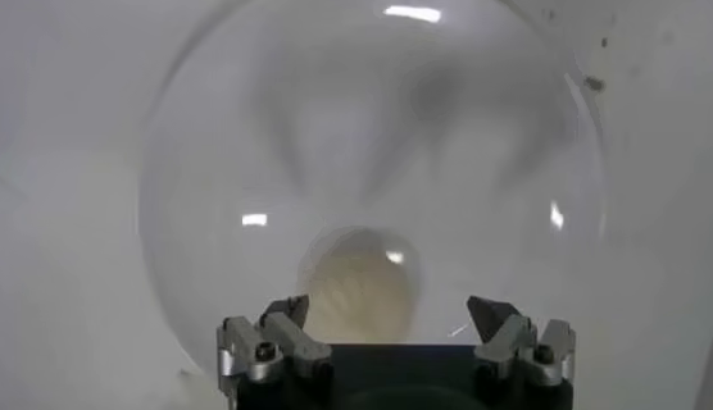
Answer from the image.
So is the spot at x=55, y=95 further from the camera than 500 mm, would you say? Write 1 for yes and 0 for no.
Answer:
0
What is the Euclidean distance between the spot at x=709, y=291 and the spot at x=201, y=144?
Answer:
About 40.2 cm
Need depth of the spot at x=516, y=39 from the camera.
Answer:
About 27.2 cm
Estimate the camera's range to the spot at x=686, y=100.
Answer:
About 30.6 cm
